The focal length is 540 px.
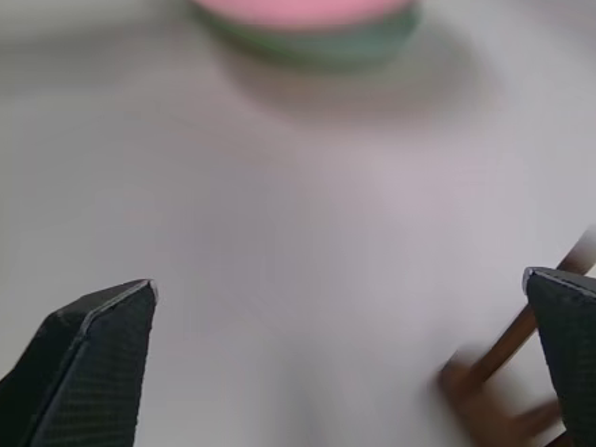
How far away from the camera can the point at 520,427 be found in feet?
0.656

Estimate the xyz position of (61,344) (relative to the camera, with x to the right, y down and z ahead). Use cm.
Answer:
(-3.0, 1.6, 6.7)

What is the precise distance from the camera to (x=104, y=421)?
7.2 centimetres

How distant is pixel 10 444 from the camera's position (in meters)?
0.055

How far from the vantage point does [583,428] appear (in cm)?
8.1

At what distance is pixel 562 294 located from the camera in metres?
0.088

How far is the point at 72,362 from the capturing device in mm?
65

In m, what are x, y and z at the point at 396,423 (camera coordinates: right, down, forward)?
(0.040, 0.081, 0.211)

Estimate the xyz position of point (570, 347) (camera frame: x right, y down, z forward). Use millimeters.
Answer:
(44, 20, 85)

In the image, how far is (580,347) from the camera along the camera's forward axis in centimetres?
8.3

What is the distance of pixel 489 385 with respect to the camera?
21.0 cm

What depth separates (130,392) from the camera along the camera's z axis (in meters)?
0.085

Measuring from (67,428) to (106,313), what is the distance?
0.061 ft
